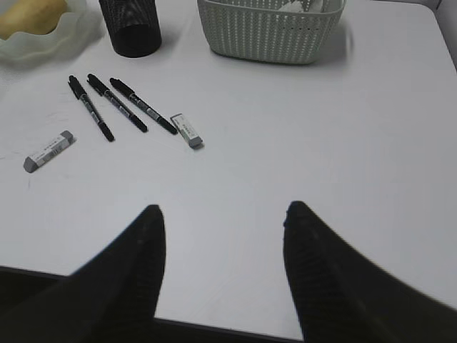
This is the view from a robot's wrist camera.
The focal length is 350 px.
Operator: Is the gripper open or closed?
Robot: The gripper is open.
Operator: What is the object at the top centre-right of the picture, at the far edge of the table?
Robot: A grey basket with holes
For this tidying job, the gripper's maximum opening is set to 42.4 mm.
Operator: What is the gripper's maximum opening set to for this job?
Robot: It is set to 42.4 mm.
Operator: Determine the left-right offset of the pens at column 118, row 106 from the fingertips. I need it in millimeters. Count left as positive.
Robot: +131
Operator: How far should the end effector advance along its axis to be level with the pens at column 118, row 106? I need it in millimeters.
Robot: 336
Operator: What translation, sideways and vertical only, points the jaws at the pen holder at column 130, row 24? I need it in millimeters. Positive means left and up.
Robot: +122, +41
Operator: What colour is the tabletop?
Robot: The tabletop is white.
